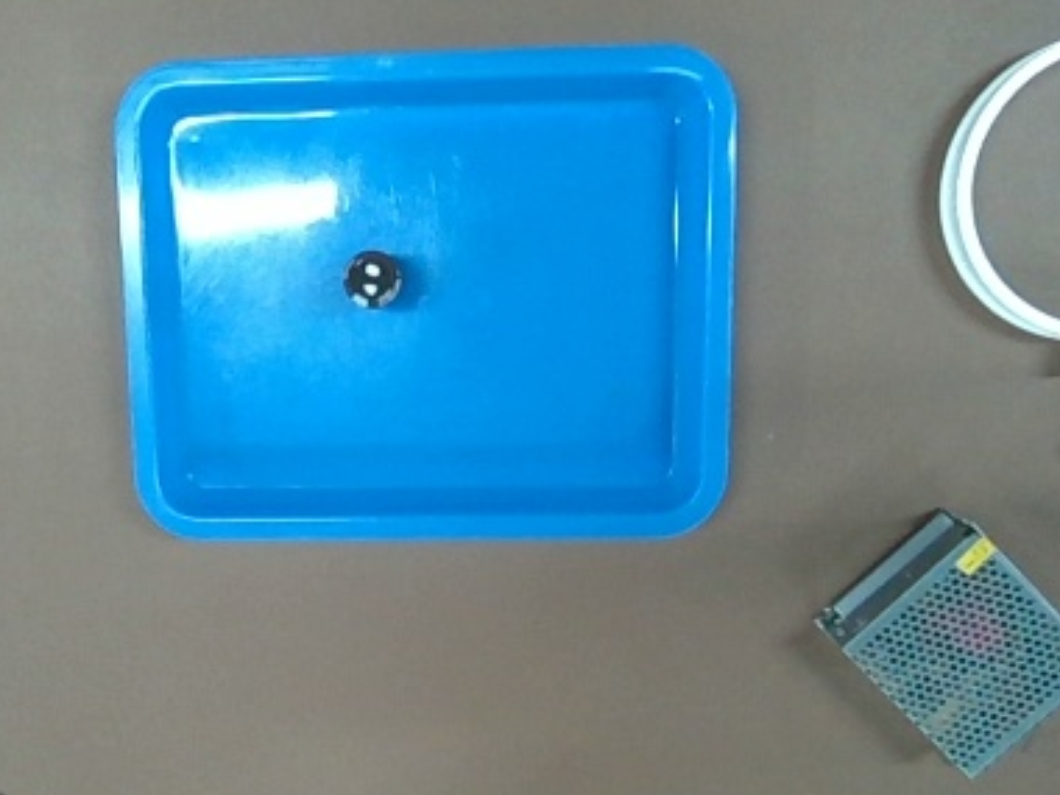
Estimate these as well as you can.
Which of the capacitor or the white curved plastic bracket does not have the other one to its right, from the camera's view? the white curved plastic bracket
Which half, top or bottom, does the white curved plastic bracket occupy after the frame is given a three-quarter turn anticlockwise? bottom
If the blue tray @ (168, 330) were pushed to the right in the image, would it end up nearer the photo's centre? yes
